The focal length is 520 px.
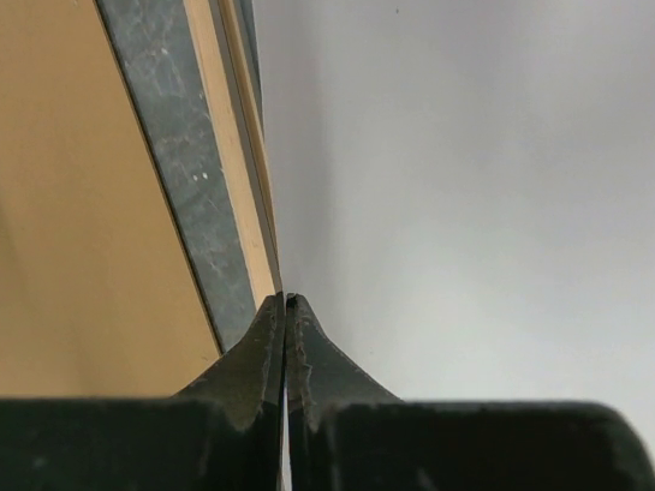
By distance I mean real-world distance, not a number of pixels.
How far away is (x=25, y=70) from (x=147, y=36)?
0.109m

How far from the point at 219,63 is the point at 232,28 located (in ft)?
0.064

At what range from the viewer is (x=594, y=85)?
0.200 metres

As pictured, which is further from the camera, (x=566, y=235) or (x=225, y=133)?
(x=225, y=133)

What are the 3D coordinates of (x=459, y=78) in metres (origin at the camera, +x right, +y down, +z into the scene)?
(0.054, -0.069, 0.217)

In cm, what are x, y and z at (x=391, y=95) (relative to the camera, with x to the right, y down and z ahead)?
(2.7, -6.5, 22.9)

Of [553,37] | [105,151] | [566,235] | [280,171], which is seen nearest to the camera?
[553,37]

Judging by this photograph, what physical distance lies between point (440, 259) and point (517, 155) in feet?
0.189

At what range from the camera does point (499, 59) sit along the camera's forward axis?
209 mm

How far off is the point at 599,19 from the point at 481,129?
0.055 meters

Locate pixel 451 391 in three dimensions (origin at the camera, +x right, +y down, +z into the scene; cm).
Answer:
(6.1, 7.3, 26.2)

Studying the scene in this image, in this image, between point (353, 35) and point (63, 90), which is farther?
point (63, 90)

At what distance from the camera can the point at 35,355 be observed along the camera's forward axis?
0.422 meters

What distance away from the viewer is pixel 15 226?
38.4cm

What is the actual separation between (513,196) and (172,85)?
0.624ft

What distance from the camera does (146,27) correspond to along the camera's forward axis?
0.931 feet

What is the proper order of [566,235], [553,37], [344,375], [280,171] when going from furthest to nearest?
[280,171], [566,235], [553,37], [344,375]

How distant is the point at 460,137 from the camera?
8.83 inches

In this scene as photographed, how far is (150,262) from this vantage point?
0.329 m

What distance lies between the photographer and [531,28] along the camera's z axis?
0.202 meters

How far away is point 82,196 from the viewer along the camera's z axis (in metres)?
0.341

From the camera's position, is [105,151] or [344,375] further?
[105,151]
